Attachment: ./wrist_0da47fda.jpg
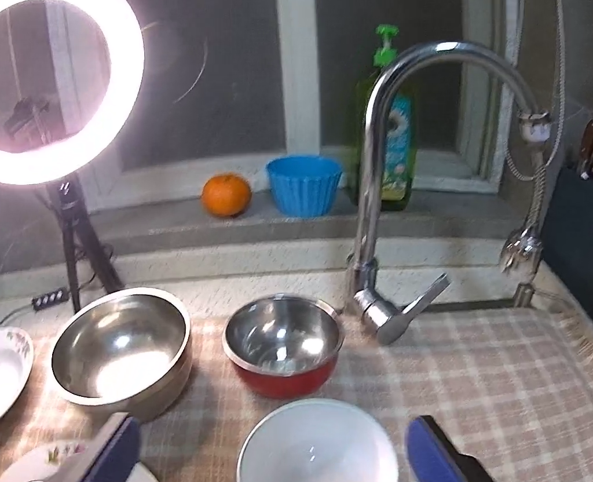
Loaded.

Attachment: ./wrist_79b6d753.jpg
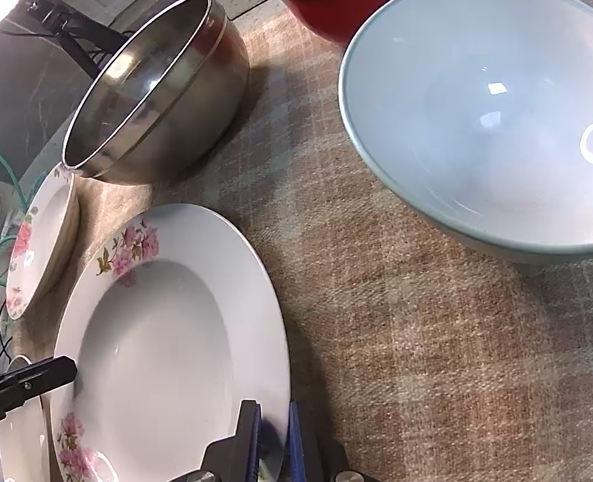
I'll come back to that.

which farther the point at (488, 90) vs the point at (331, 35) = the point at (331, 35)
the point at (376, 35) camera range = 4.4 inches
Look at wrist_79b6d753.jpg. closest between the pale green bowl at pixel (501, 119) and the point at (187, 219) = the pale green bowl at pixel (501, 119)
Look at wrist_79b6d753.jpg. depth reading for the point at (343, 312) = 5.6 inches
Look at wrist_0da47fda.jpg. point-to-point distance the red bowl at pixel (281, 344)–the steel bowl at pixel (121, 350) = 6.6 inches
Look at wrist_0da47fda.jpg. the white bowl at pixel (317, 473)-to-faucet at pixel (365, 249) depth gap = 5.7 inches
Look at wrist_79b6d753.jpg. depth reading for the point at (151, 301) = 7.4 inches
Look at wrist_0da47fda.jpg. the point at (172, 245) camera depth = 20.6 inches
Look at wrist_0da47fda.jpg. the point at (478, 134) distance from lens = 25.3 inches
